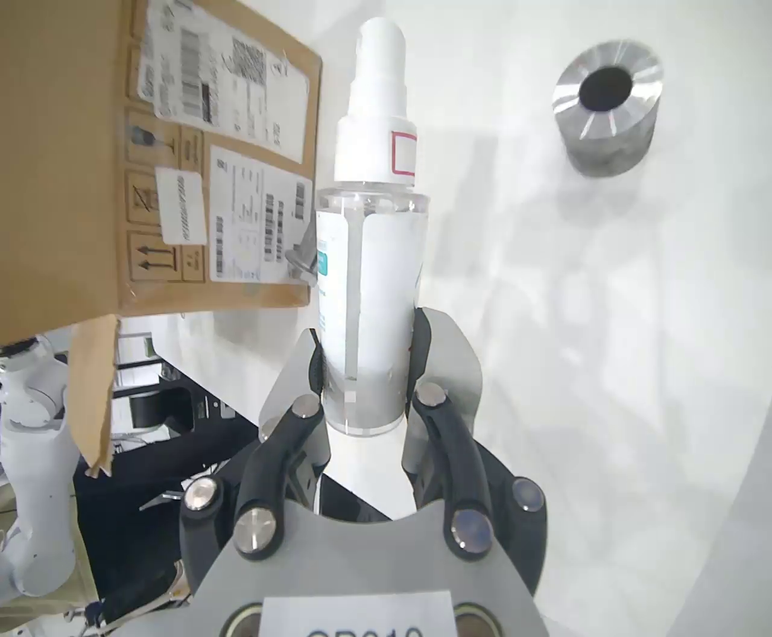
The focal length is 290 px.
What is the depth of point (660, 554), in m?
0.143
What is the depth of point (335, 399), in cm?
11.2
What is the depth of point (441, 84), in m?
0.201
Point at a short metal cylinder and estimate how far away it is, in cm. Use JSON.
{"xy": [606, 115], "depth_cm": 10.8}
